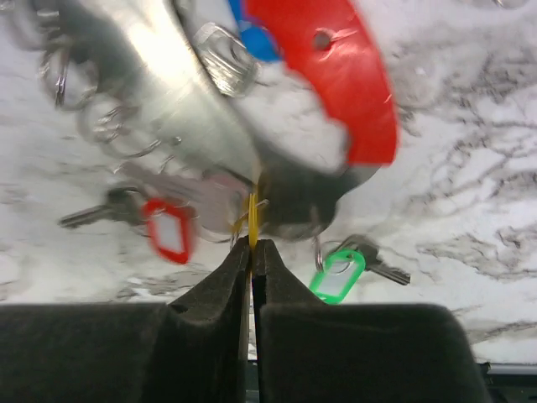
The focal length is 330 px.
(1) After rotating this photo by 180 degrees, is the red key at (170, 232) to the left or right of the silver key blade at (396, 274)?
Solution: right
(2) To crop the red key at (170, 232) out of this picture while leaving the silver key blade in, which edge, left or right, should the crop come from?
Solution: left
